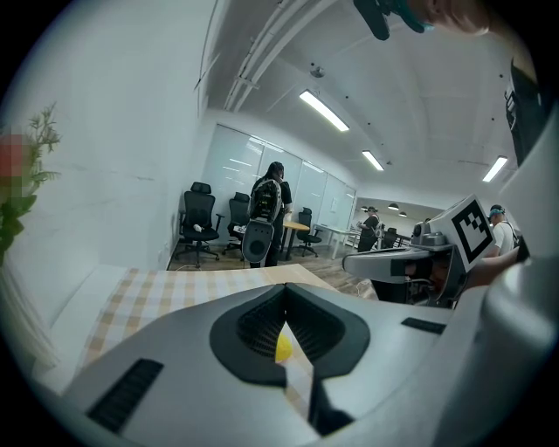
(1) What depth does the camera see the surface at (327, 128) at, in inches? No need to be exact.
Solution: 90 in.
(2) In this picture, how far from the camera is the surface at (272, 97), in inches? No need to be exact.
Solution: 68 in.
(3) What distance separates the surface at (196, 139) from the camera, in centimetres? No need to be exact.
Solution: 163 cm.
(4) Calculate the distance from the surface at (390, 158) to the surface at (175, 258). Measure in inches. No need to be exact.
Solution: 181 in.
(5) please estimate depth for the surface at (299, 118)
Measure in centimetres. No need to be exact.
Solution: 216 cm.
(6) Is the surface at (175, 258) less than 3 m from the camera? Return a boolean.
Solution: True
